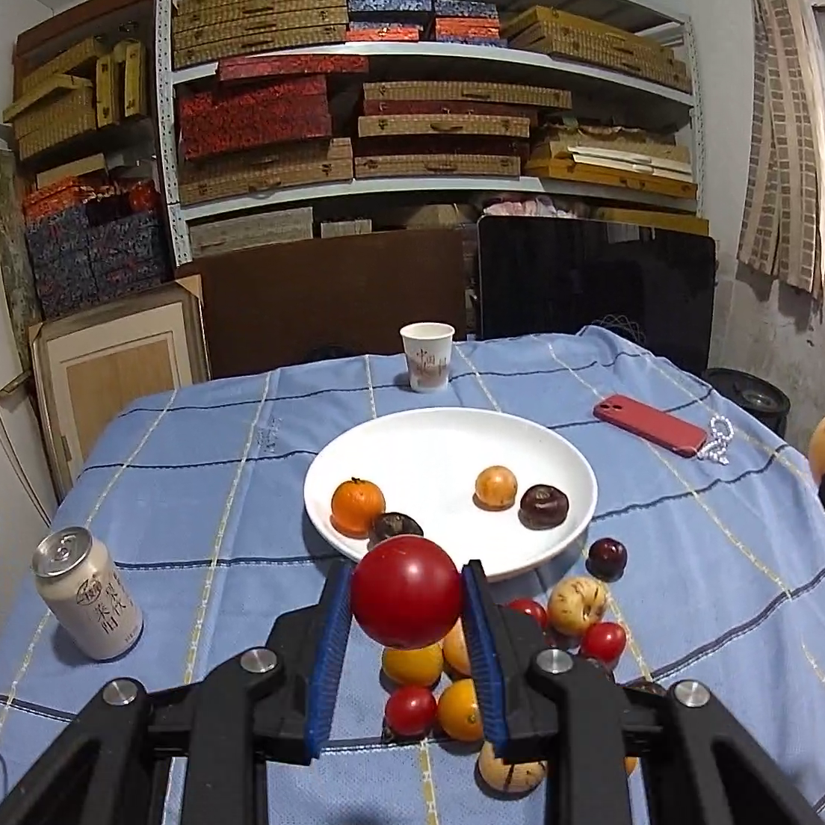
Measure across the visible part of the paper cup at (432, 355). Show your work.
True span ≈ 6.2 cm
Edges: (405, 360), (451, 352)
Span in pixels = sqrt((451 - 405)^2 + (360 - 352)^2) = 47 px
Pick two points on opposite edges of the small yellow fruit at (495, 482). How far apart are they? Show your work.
True span ≈ 4.0 cm
Edges: (495, 465), (495, 511)
Span in pixels = 511 - 465 = 46 px
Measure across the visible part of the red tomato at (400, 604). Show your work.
True span ≈ 3.0 cm
Edges: (380, 644), (433, 542)
Span in pixels = sqrt((433 - 380)^2 + (644 - 542)^2) = 115 px
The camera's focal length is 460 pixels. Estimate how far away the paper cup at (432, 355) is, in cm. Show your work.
Depth = focal length * true span / span in pixels = 460 * 6.2 / 47 = 60.7 cm
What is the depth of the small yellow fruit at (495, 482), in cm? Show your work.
Depth = focal length * true span / span in pixels = 460 * 4.0 / 46 = 40.0 cm
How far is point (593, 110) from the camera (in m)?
1.319
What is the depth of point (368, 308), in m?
1.347
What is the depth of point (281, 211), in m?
1.220
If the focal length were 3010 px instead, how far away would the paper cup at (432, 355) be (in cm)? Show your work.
Depth = focal length * true span / span in pixels = 3010 * 6.2 / 47 = 397.1 cm
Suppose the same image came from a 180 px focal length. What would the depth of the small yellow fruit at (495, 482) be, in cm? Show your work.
Depth = focal length * true span / span in pixels = 180 * 4.0 / 46 = 15.7 cm
